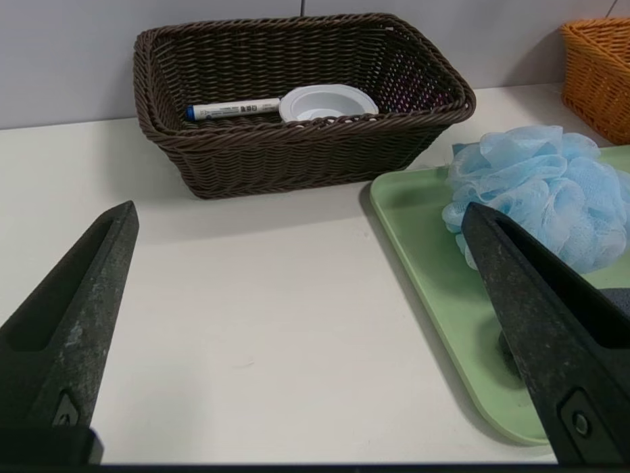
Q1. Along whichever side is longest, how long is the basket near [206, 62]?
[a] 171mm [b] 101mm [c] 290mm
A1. [c] 290mm

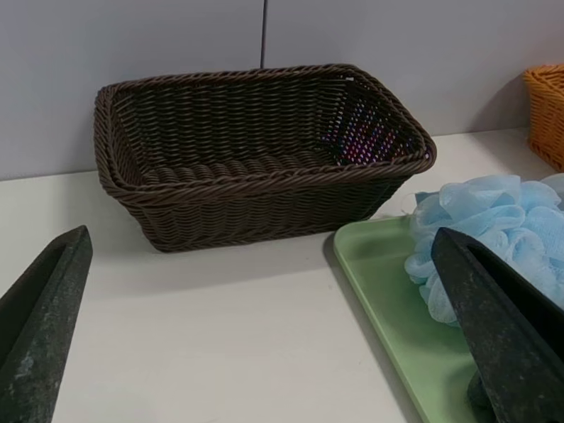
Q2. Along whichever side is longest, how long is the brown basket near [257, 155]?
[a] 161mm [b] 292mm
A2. [b] 292mm

